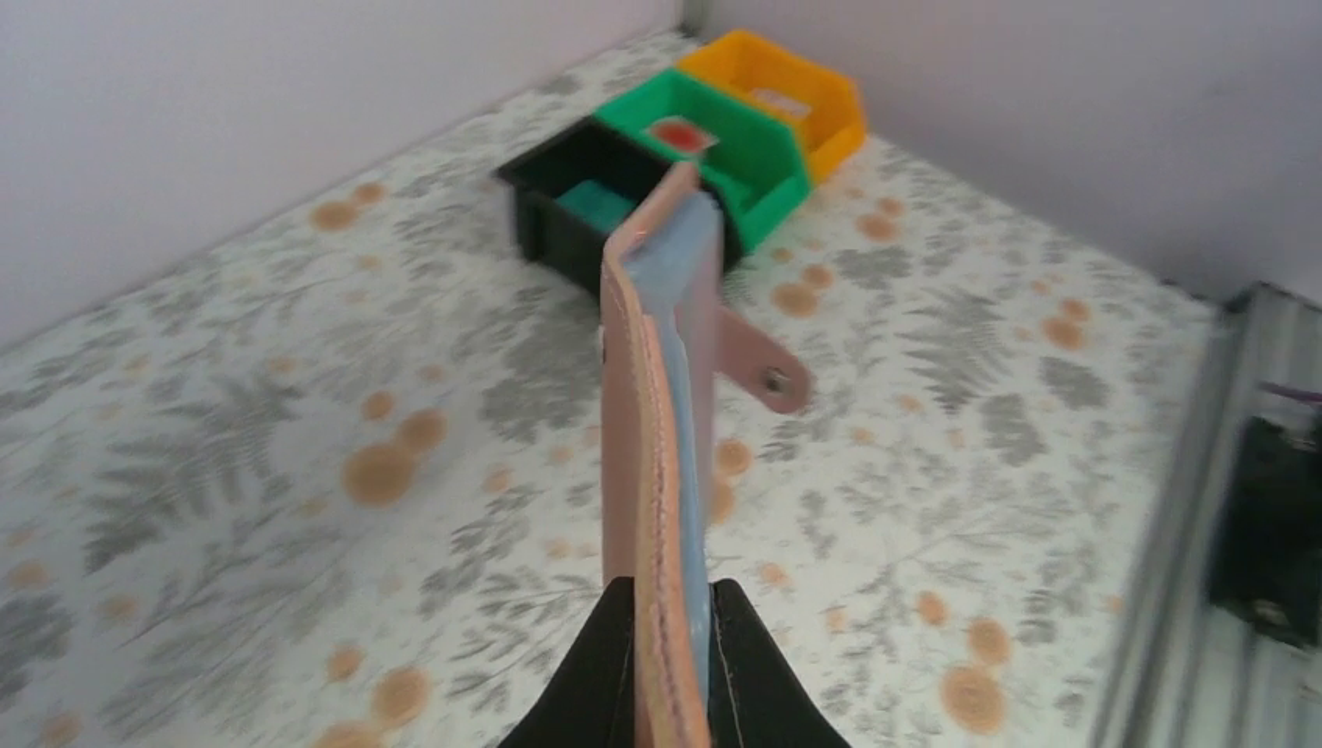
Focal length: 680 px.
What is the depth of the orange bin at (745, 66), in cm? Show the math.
Physical span ≈ 18.5 cm
Edge pixels: (720, 37), (856, 150)
Span in the image = √((856 - 720)² + (150 - 37)²) = 177 px
Depth = focal length × physical span / span in the image = 680 × 18.5 / 177 = 71.1 cm
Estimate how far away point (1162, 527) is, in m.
0.500
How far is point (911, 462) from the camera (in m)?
0.507
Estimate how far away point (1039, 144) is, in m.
0.738
